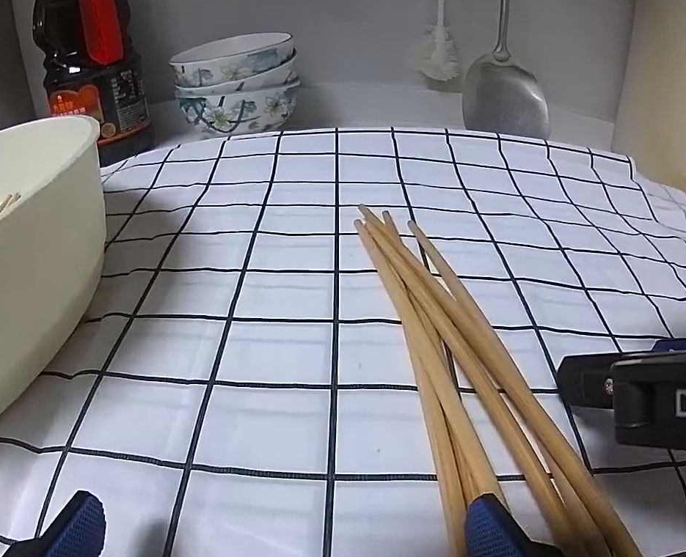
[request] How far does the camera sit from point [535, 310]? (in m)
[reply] approx. 0.209 m
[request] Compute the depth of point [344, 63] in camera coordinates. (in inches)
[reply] approx. 18.1 in
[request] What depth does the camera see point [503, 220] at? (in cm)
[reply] approx. 28.5 cm
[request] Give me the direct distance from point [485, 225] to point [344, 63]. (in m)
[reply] approx. 0.284 m
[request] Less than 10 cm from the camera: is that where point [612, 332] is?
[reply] no
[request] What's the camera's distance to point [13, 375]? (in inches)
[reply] approx. 5.3 in
